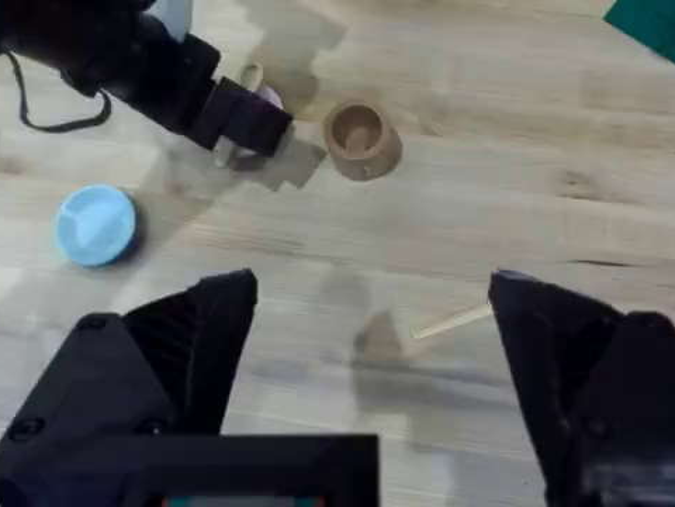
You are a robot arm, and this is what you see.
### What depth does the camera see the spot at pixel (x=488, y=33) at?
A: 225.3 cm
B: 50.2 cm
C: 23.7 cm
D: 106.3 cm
B: 50.2 cm

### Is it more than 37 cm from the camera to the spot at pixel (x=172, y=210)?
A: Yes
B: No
A: Yes

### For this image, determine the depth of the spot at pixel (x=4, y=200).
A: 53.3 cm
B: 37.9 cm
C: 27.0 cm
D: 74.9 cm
A: 53.3 cm

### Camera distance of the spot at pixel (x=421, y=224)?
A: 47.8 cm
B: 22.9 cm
A: 47.8 cm

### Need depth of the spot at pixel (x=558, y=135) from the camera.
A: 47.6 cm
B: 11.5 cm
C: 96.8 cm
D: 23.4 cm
A: 47.6 cm

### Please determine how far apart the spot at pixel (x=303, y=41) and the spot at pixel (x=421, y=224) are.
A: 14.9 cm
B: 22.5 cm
B: 22.5 cm

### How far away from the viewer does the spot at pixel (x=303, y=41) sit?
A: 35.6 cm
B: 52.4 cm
B: 52.4 cm

